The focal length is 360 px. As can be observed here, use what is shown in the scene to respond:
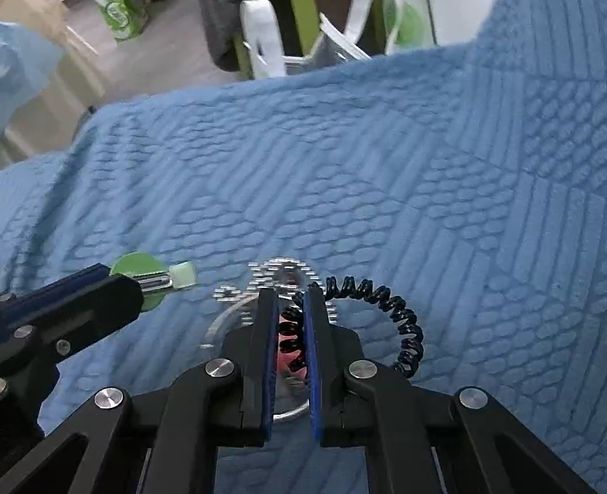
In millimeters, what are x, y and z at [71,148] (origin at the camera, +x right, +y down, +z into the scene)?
(-195, -78, 247)

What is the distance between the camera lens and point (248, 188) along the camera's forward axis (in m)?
0.217

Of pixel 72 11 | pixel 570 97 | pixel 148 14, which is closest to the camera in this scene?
pixel 570 97

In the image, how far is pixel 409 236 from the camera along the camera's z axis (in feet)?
0.637

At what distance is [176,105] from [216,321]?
178mm

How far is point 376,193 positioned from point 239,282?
0.308 ft

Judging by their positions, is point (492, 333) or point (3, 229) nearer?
point (492, 333)

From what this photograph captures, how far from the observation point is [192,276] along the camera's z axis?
0.453 feet

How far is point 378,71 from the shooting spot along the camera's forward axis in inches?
9.58

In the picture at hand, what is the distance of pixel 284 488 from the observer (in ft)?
0.472

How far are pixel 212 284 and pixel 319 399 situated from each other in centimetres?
12.9

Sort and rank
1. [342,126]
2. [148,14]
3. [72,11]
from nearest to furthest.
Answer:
[342,126] < [148,14] < [72,11]

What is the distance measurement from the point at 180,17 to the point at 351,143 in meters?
1.323

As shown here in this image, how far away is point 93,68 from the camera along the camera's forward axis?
2.362ft

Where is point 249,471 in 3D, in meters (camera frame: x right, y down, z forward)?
(-0.024, 0.111, 0.149)

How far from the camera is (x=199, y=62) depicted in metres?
0.956

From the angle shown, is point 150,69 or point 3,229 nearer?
point 3,229

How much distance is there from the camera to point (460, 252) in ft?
0.611

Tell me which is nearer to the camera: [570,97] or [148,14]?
[570,97]

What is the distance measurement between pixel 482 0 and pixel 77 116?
914 millimetres

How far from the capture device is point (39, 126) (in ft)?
1.948

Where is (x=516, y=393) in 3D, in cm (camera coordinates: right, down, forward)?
(10.9, 7.8, 14.9)

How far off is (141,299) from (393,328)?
0.119 m
